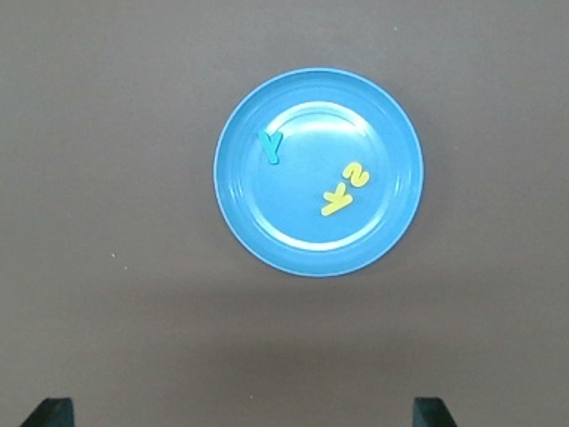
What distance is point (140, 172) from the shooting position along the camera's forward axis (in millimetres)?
574

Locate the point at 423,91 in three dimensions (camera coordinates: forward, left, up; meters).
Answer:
(0.553, -0.134, 0.119)

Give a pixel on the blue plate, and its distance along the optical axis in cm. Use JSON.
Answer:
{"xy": [305, 239], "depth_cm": 56.5}

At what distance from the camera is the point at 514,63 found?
54.6 cm

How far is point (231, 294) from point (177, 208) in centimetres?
10.2

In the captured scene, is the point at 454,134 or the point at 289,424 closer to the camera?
the point at 454,134

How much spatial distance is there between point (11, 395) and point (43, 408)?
0.534m

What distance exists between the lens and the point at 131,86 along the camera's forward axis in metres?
0.566

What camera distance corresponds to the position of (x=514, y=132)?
553 millimetres

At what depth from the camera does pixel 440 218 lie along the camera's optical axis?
0.564m

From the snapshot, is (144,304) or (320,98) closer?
(320,98)

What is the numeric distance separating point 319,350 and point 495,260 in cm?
19.6

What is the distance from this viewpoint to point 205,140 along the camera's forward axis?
0.568 metres

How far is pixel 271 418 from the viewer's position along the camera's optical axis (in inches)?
23.31

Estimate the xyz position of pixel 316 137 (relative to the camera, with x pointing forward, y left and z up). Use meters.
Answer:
(0.557, -0.031, 0.075)

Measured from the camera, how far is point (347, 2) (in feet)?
1.798

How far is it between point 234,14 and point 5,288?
1.198ft
